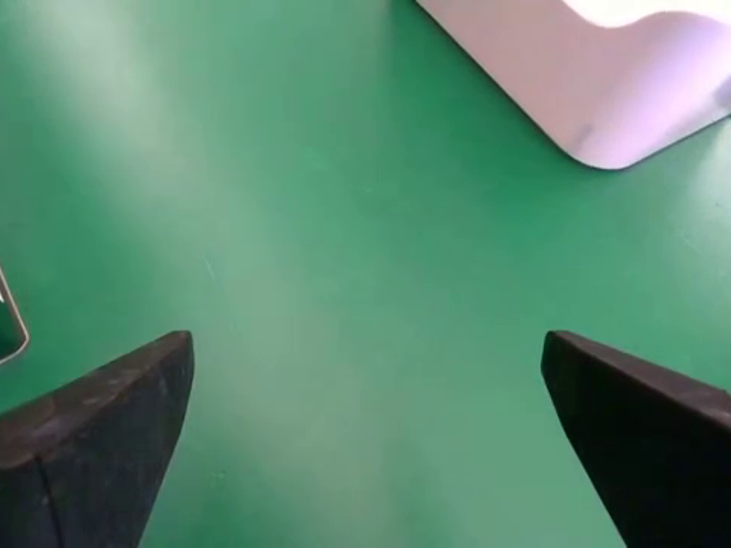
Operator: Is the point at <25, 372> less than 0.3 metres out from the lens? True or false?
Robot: true
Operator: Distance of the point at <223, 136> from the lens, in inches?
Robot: 8.6 inches
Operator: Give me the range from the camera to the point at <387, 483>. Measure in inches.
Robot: 6.5 inches
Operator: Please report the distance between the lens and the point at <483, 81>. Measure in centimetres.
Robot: 26.2 centimetres
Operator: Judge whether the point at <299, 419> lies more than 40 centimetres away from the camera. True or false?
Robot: false
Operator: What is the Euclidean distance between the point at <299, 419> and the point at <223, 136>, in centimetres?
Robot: 13.0 centimetres
